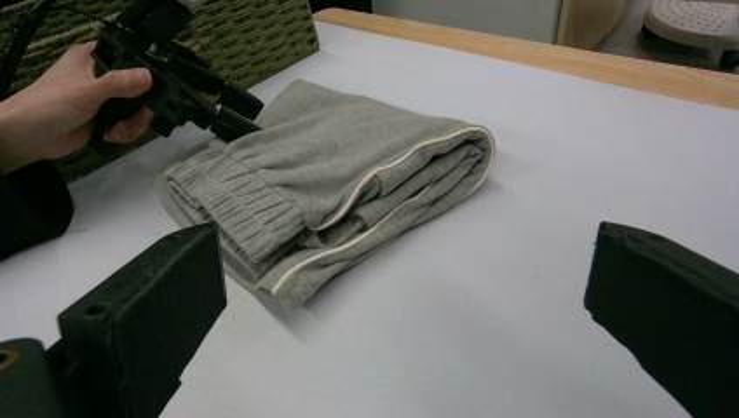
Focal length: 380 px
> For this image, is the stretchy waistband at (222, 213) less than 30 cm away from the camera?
Yep
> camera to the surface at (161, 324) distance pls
7 cm
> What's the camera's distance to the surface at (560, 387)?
17 cm
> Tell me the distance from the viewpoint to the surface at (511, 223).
25 cm
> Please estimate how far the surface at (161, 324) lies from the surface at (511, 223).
22 cm
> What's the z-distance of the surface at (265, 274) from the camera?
23 cm
